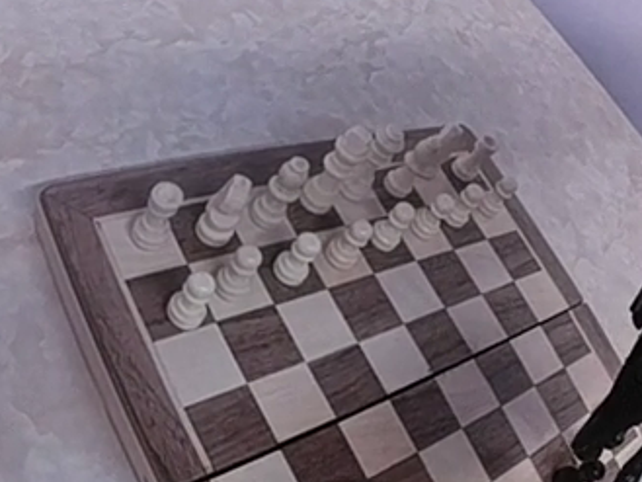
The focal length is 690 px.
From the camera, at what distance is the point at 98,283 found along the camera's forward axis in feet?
0.901

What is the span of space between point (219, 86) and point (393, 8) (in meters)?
0.216

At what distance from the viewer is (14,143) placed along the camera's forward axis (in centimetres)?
32.3

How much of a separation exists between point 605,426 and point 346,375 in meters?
0.118

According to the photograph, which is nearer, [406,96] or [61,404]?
[61,404]

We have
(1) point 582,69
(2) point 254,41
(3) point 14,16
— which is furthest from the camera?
(1) point 582,69

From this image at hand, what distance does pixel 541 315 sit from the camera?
0.385 meters

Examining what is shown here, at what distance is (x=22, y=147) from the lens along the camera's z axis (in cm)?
32.4

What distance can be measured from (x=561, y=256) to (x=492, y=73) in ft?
0.616

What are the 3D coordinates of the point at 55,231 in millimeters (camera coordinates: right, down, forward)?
(-113, -5, 280)

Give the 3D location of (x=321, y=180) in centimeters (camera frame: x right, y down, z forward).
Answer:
(0.0, -3.0, 34.2)

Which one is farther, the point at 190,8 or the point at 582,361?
the point at 190,8

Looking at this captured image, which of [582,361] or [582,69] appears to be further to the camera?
[582,69]

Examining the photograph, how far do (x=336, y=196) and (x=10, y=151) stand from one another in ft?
0.559

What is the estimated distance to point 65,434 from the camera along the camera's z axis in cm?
25.9

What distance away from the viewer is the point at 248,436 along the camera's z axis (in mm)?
267

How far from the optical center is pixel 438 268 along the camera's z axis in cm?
36.8

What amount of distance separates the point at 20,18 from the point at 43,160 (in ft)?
0.364

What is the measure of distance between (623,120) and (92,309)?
578mm

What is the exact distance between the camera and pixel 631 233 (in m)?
0.538

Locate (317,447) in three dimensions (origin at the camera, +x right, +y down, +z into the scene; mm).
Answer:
(-2, 86, 278)

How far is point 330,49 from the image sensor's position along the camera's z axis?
0.482m

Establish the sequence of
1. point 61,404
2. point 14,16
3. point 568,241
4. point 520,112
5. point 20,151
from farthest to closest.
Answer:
point 520,112 → point 568,241 → point 14,16 → point 20,151 → point 61,404
